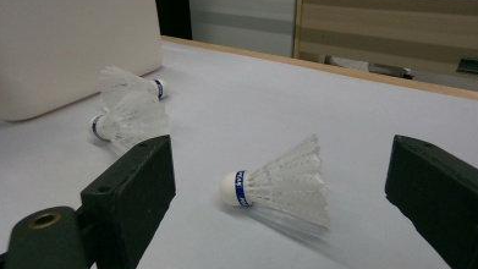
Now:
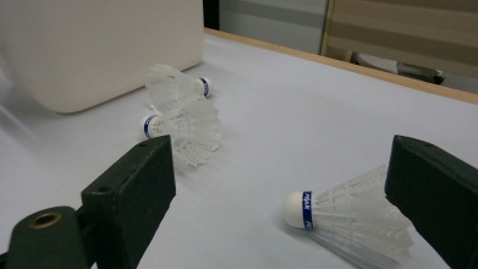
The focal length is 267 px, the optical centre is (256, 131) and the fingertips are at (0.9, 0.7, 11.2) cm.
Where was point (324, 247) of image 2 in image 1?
[259, 222]
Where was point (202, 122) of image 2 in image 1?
[151, 119]
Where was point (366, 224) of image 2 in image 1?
[290, 192]
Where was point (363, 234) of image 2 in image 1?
[289, 202]
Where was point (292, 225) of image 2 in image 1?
[231, 204]
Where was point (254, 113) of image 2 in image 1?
[208, 109]
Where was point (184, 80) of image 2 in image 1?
[137, 82]
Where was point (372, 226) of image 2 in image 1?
[295, 193]
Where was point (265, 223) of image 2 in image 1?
[206, 205]
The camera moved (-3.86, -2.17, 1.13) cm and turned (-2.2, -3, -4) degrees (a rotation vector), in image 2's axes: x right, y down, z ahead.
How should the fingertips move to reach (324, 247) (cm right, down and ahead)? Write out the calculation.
Match in image 1: (259, 222)
Lens distortion: small
Without the rotation = (259, 222) rotated by (2.2, 3, 4) degrees = (267, 211)
Parallax in x = 267 − 324 = -57 px
Pixels from centre = 267 − 256 = 11 px
Depth = (focal length × move right − pixels from centre × move ahead) ÷ parallax = (267 × (-3.86) − 11 × 1.13) ÷ (-57) = (-1030.62 − 12.43) ÷ (-57) = -1043.05 ÷ (-57) = 18.3 cm
Right of the camera = (x − centre x) × depth ÷ focal length = (324 − 256) × 18.3 ÷ 267 = 4.7 cm
Down from the camera = (y − centre y) × depth ÷ focal length = (247 − 131) × 18.3 ÷ 267 = 8.0 cm
Offset = (right, down, depth) − fingertips = (4.7, 8.0, 18.3) − (0.9, 0.7, 11.2) = (3.8, 7.3, 7.1) cm
Is that point where the fingertips would close? no
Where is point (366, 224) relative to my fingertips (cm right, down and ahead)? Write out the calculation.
Match in image 1: (290, 192)
Lens distortion: small
Without the rotation = (290, 192) rotated by (2.2, 3, 4) degrees = (300, 184)
Parallax in x = 300 − 366 = -66 px
Pixels from centre = 300 − 256 = 44 px
Depth = (focal length × move right − pixels from centre × move ahead) ÷ parallax = (267 × (-3.86) − 44 × 1.13) ÷ (-66) = (-1030.62 − 49.72) ÷ (-66) = -1080.34 ÷ (-66) = 16.4 cm
Right of the camera = (x − centre x) × depth ÷ focal length = (366 − 256) × 16.4 ÷ 267 = 6.8 cm
Down from the camera = (y − centre y) × depth ÷ focal length = (224 − 131) × 16.4 ÷ 267 = 5.7 cm
Offset = (right, down, depth) − fingertips = (6.8, 5.7, 16.4) − (0.9, 0.7, 11.2) = (5.9, 5.0, 5.2) cm
Is that point where the fingertips would close? no
